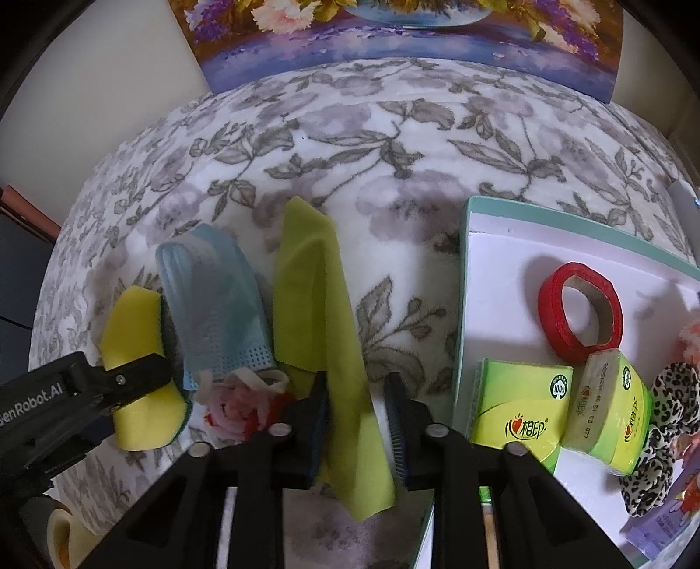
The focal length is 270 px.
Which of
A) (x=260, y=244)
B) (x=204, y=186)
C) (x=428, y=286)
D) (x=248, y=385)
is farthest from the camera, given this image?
(x=204, y=186)

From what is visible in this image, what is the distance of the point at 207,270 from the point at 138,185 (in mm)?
296

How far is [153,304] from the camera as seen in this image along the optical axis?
138 millimetres

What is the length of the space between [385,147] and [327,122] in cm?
5.6

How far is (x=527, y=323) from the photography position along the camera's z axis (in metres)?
0.121

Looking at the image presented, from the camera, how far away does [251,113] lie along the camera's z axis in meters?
0.226

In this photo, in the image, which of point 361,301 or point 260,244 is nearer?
point 361,301

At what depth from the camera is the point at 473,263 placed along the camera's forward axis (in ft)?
0.441

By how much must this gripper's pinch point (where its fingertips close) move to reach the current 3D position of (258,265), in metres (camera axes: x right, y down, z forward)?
(-0.062, -0.064, 0.033)

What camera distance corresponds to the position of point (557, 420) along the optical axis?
0.278 feet

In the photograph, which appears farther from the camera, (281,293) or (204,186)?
(204,186)

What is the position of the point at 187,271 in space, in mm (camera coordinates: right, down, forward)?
(-76, -17, 104)

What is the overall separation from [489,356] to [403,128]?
0.577 feet

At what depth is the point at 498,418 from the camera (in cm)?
9.1

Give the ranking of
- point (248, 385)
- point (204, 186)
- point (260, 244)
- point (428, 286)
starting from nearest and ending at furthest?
point (248, 385), point (428, 286), point (260, 244), point (204, 186)

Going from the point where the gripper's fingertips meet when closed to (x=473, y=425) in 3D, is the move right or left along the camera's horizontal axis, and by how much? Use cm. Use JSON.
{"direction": "right", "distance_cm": 4.8}

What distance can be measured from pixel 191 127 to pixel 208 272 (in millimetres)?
315

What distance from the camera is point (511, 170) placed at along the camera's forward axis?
0.150m

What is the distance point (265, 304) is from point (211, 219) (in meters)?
0.098

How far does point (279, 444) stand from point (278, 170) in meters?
0.191

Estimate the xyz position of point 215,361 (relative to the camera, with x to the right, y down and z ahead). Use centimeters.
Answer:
(-6.7, 2.5, 11.5)

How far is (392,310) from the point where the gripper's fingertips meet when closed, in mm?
41

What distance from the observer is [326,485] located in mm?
119

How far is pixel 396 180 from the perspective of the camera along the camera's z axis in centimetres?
16.1

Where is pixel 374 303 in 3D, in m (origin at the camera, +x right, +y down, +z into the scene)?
(0.011, -0.002, 0.142)

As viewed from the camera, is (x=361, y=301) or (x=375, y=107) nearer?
(x=361, y=301)

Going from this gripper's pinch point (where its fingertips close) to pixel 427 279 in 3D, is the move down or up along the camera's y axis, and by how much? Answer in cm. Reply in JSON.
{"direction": "up", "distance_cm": 5.2}
